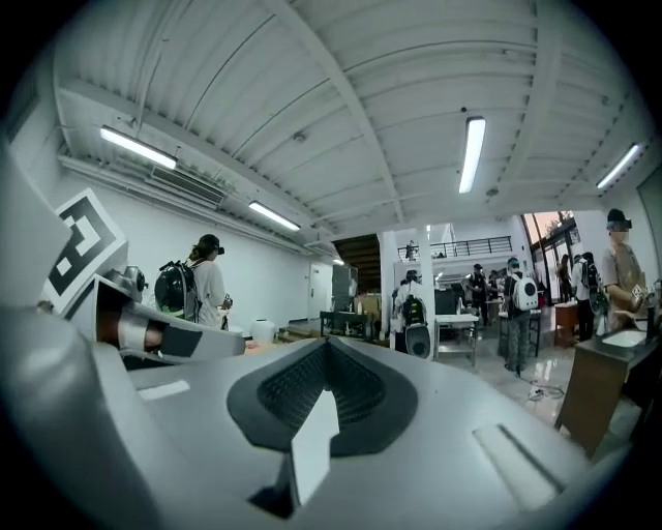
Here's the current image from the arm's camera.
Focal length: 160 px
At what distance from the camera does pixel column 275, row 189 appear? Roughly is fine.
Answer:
Roughly 229 cm.
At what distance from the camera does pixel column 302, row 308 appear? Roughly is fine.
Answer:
Roughly 458 cm.
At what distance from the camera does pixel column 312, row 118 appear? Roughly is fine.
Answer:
Roughly 124 cm.
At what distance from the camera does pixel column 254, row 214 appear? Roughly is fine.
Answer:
Roughly 299 cm.
